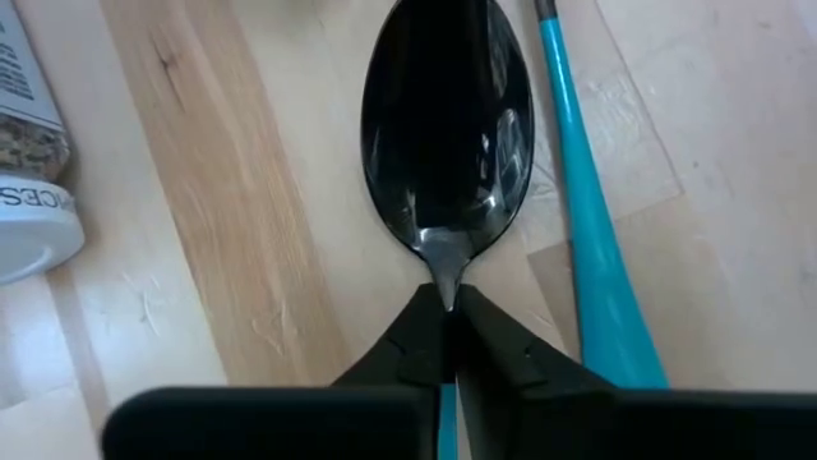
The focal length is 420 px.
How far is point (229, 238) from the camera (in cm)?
10.2
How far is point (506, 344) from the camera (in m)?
0.072
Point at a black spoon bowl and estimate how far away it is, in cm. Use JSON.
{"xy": [447, 125], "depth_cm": 9.4}
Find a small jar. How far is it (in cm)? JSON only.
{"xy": [38, 243], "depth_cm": 9.6}
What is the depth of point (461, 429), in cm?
9.7
